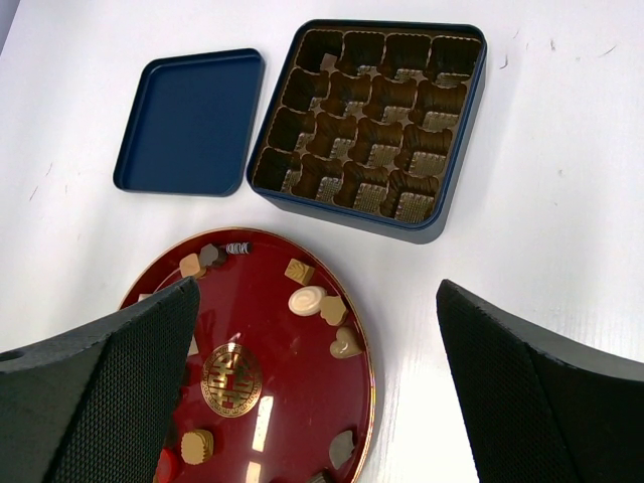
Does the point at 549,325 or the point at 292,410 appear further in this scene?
the point at 292,410

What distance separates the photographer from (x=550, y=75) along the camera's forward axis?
356 mm

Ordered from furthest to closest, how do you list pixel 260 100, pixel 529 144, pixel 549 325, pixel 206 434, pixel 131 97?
1. pixel 131 97
2. pixel 260 100
3. pixel 206 434
4. pixel 529 144
5. pixel 549 325

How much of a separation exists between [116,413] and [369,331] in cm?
28.6

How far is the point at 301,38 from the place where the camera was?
0.395 metres

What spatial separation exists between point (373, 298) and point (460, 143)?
0.505 feet

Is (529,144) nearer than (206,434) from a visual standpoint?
Yes

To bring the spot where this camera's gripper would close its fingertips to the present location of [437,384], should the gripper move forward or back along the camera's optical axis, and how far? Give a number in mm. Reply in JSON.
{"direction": "forward", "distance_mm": 181}

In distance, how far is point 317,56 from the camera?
0.413 metres

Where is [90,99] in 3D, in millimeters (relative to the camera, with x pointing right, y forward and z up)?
(-341, 570, 207)

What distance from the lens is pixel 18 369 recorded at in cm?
6.4

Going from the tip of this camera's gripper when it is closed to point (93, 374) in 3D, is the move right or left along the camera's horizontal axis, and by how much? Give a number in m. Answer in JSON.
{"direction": "left", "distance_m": 0.045}

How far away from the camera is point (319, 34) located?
0.393 meters

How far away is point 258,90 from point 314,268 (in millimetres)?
227

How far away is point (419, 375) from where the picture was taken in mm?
337

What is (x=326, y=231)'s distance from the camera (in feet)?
1.298

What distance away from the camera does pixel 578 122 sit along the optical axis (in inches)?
13.36

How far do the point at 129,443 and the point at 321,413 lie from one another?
28.0 centimetres

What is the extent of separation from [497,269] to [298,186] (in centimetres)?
19.8

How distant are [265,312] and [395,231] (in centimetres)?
15.5

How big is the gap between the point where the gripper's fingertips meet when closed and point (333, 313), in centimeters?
21.2

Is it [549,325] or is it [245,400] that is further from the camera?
[245,400]

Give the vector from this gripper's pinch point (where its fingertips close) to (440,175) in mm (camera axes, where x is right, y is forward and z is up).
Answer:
(99, 176, 72)

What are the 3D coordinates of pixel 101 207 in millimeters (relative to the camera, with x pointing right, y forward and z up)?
(-291, 511, 43)

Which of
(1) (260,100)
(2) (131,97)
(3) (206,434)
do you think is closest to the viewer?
(3) (206,434)

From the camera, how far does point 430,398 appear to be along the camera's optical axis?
0.330 meters

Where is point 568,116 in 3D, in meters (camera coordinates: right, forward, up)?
(0.215, 0.344, 0.110)
